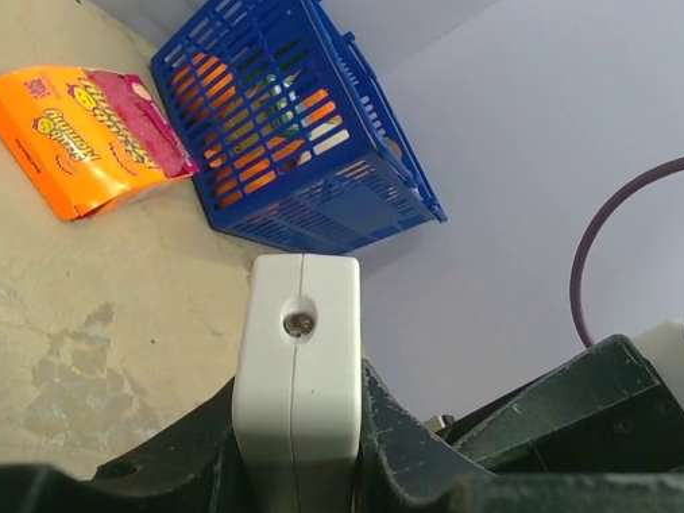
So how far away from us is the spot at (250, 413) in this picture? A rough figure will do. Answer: 8 cm
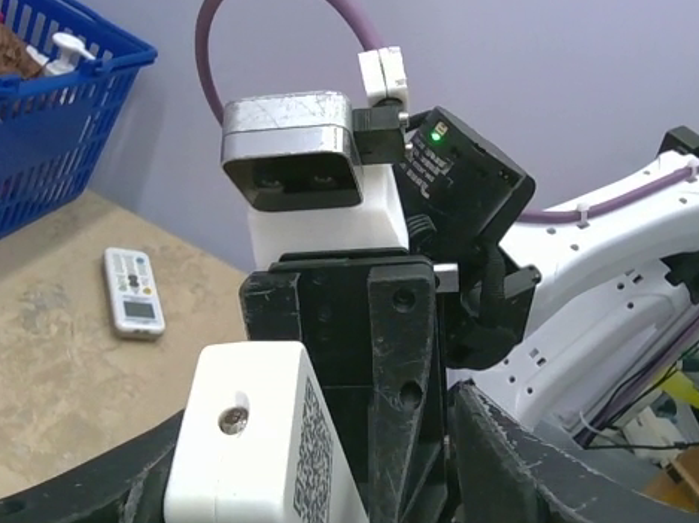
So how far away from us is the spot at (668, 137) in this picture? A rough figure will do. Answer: 43 cm
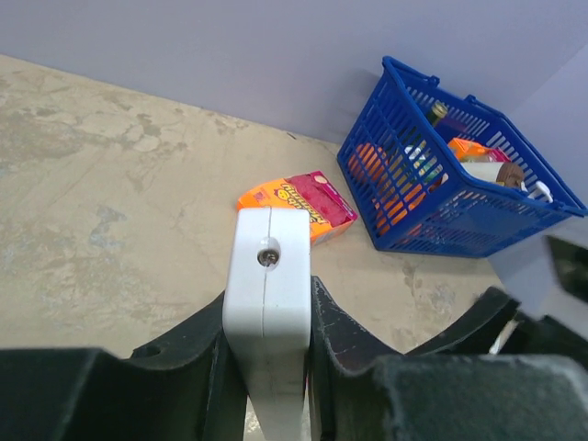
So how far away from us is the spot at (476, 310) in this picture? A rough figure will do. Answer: 23 cm
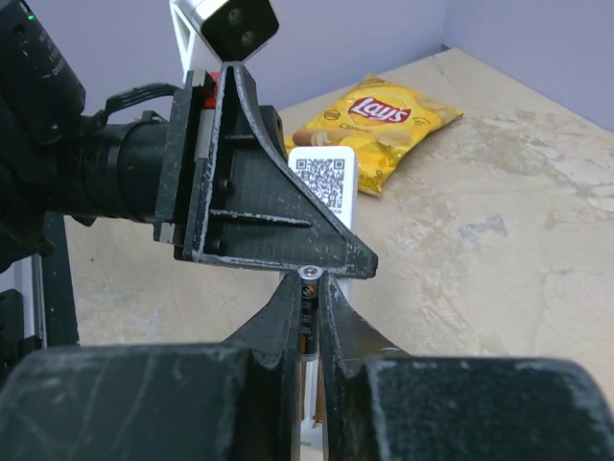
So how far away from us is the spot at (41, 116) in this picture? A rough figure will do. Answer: 18 cm
